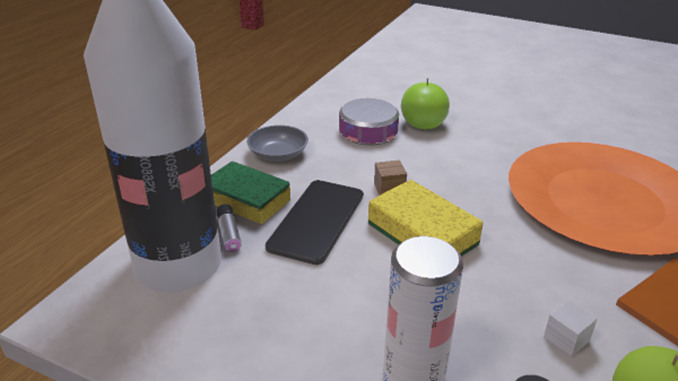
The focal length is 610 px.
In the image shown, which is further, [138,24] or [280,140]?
[280,140]

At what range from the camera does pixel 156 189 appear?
0.533m

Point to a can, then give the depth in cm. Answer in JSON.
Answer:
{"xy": [420, 317], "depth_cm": 44.1}

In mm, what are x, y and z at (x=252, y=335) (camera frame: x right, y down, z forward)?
(-78, 131, 556)

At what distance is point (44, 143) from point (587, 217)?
2.501 meters

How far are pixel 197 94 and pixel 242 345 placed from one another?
0.224 metres

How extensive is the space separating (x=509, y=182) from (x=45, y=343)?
0.525 meters

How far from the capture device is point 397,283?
43.9cm

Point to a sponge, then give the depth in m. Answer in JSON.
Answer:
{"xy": [250, 191], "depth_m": 0.696}

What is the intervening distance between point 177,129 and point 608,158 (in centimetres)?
56.9

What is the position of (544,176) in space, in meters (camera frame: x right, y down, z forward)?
(0.261, -0.017, 0.764)

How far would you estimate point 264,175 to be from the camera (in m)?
0.724

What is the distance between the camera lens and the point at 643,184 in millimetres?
757

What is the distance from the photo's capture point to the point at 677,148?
0.841m

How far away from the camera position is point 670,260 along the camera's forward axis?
2.113 ft

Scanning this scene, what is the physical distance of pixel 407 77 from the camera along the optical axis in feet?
3.384

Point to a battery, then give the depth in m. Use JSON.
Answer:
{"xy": [228, 228], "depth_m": 0.654}

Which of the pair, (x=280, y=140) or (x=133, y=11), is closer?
(x=133, y=11)

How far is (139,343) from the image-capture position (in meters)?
0.548
